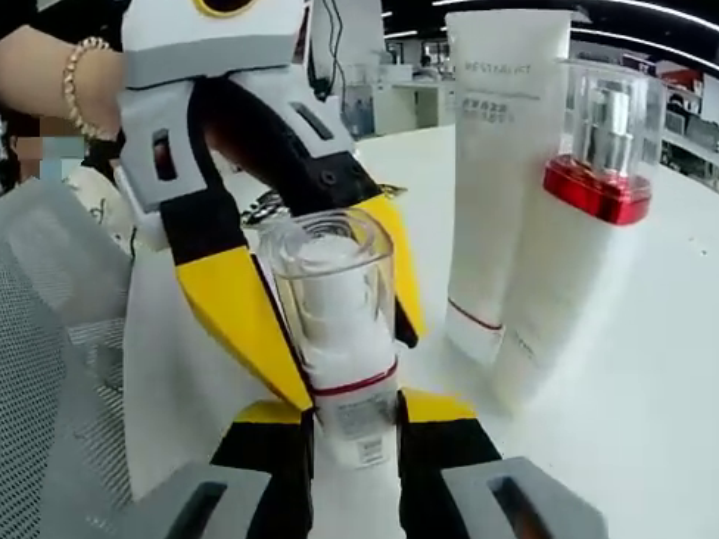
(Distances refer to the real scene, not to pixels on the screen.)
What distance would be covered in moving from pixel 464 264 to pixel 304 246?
10.5cm

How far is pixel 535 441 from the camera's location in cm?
12.8

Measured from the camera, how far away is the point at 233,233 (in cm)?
8.2

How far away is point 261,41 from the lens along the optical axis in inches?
3.87

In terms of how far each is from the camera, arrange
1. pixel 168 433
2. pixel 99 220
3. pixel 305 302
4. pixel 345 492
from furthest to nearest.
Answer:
1. pixel 99 220
2. pixel 168 433
3. pixel 345 492
4. pixel 305 302

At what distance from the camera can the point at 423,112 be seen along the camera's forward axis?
3453mm

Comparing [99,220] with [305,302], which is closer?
[305,302]

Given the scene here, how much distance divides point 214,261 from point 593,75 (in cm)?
13.0

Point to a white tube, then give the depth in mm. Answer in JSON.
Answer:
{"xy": [501, 181], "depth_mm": 119}

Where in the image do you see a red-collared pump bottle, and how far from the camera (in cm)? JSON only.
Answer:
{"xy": [567, 240], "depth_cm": 8.7}

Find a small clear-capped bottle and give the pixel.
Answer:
(336, 329)

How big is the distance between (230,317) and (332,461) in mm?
106

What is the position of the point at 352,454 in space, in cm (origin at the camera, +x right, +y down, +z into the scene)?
(-0.2, 6.8, 10.0)

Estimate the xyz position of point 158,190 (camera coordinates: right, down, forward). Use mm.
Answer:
(-60, -23, 77)

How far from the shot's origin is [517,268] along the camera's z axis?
129 millimetres

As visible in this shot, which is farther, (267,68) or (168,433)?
(168,433)

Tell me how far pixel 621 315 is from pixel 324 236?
0.248 m

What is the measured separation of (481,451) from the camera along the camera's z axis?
0.067 m

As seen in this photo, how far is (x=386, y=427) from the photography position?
0.098 m

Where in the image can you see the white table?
[685, 402]

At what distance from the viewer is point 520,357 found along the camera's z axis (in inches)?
4.93
